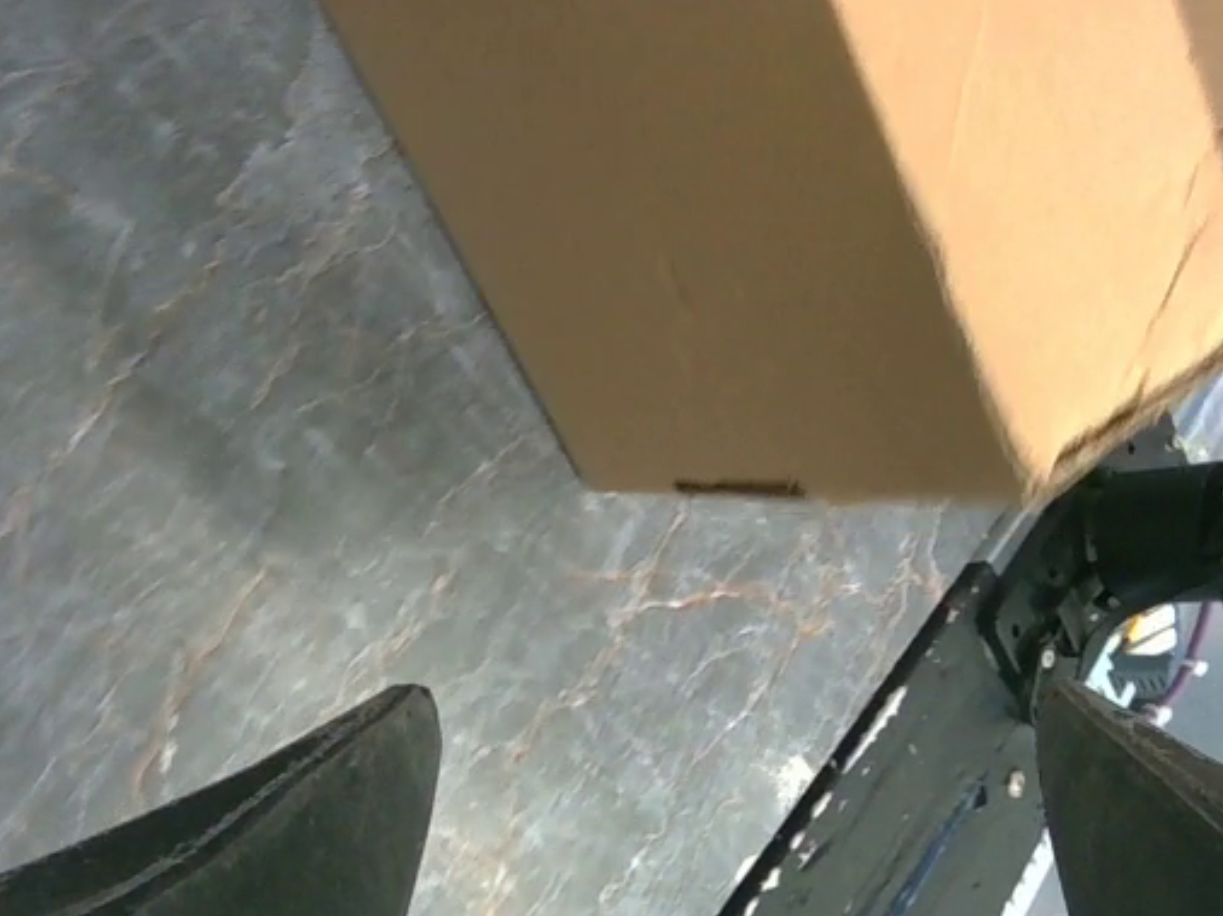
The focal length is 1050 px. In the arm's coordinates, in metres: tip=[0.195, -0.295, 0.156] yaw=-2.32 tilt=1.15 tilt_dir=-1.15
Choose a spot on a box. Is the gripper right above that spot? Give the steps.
Box: at (876, 230)
Spot straight below the gripper: (347, 705)
Offset right in the image ~ 0.045 m
Offset up in the image ~ 0.088 m
Image right, in the arm's axes = (cos(yaw), sin(yaw)) = (cos(-2.32), sin(-2.32)) = (-0.681, -0.732)
Image up, in the arm's axes = (-sin(yaw), cos(yaw)) = (0.732, -0.681)
Move = offset right * image right + offset up * image up = 0.045 * (-0.681, -0.732) + 0.088 * (0.732, -0.681) = (0.034, -0.093) m
Target = tip + move = (0.195, -0.295) + (0.034, -0.093) = (0.229, -0.388) m
Distance to move = sqrt(0.034**2 + (-0.093)**2) = 0.099 m
Lined up (within 0.02 m)? 0.099 >= 0.02, so no
